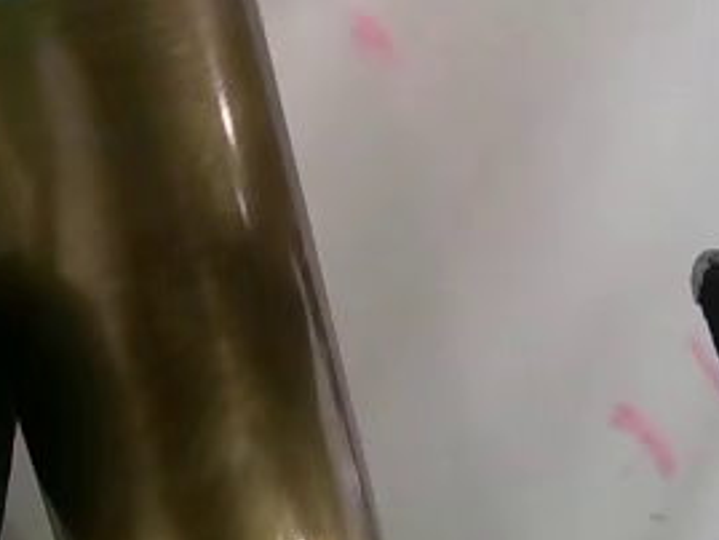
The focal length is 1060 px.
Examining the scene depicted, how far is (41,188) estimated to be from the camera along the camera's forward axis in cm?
7.8

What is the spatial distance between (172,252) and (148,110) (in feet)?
0.04

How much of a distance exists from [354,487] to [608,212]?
0.285ft

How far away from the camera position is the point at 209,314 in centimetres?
8.2

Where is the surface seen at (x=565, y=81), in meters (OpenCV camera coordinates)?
(0.030, -0.028, 0.158)

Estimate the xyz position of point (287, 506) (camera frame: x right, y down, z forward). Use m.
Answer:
(-0.006, 0.019, 0.088)

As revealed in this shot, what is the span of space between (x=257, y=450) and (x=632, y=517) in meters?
0.11

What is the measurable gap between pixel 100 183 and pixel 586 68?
10.2 centimetres

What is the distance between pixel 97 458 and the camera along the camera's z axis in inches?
3.26

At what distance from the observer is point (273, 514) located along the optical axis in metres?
0.09

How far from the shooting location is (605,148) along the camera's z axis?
165 millimetres

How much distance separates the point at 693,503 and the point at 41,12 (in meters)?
0.15

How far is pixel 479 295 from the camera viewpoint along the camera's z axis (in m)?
0.15

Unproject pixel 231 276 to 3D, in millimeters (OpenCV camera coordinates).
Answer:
(-10, 0, 83)

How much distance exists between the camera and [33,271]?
0.262 feet

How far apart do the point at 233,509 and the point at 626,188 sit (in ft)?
0.34

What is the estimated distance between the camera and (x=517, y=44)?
0.15m

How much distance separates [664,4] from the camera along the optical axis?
0.17 m
